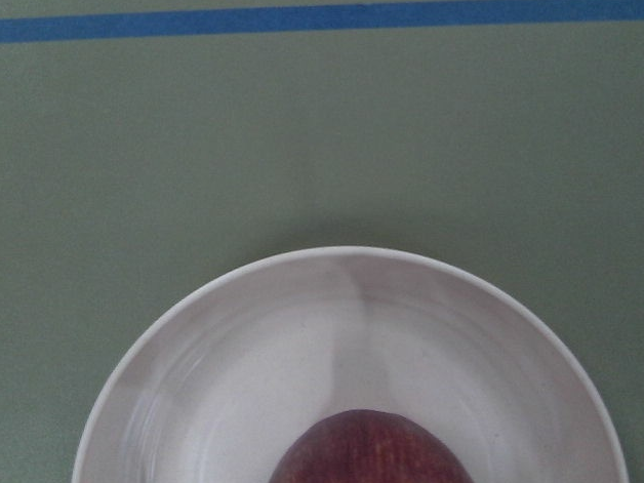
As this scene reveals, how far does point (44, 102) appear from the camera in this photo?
7.76 inches

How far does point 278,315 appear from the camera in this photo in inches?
7.31

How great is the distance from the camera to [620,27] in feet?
0.623

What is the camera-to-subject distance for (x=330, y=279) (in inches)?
6.98

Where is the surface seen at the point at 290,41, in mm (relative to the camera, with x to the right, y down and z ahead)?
(-13, -81, 194)

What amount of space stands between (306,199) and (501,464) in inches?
5.11

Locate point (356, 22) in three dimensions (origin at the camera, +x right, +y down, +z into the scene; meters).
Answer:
(0.014, -0.089, 0.193)

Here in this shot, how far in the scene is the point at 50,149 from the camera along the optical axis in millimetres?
197

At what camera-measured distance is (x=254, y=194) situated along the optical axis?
0.640 feet

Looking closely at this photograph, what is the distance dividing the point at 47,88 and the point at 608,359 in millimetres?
255

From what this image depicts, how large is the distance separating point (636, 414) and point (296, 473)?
14.4 centimetres

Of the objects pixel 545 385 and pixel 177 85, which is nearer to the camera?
pixel 545 385

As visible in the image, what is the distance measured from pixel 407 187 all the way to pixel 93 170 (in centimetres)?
12.9

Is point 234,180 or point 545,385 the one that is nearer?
point 545,385

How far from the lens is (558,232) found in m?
0.191

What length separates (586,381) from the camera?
164 millimetres

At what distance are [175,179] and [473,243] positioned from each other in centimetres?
12.4

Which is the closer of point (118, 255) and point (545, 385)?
point (545, 385)

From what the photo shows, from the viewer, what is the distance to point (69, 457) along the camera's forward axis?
199 millimetres

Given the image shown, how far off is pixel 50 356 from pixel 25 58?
0.124 meters

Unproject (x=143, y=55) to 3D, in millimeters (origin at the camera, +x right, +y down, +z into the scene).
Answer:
(-73, -76, 196)
